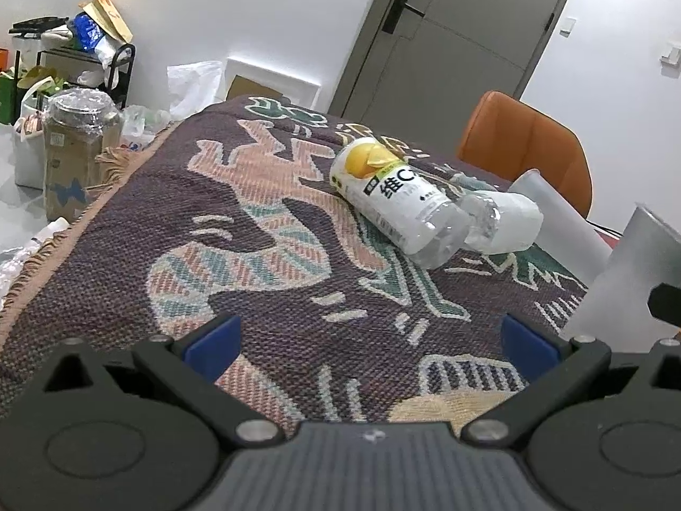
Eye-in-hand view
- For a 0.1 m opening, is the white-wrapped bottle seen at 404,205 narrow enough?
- Yep
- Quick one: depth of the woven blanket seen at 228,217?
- Approximately 0.286 m
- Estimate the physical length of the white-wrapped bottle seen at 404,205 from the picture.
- Approximately 0.135 m
